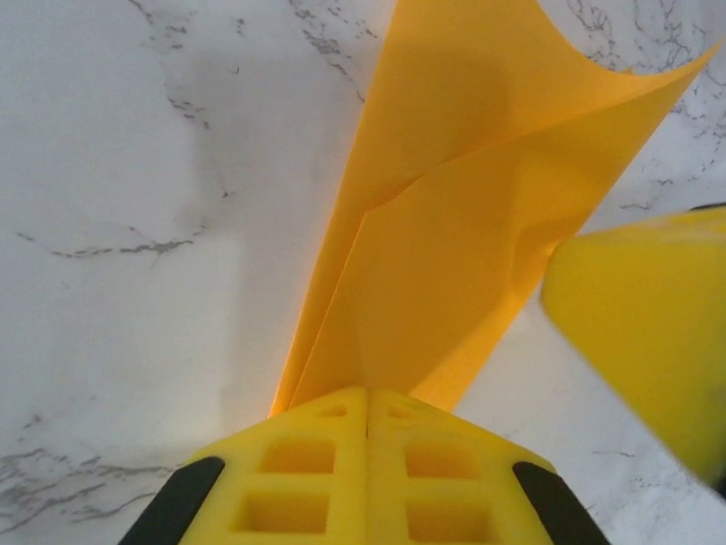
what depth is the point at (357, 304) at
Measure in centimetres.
8.9 centimetres

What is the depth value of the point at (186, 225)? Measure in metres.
0.074 metres

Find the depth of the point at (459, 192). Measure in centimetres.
9.6 centimetres

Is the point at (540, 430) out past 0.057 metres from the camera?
yes

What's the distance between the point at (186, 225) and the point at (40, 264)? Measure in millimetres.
21 millimetres

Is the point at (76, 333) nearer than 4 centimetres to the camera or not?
no

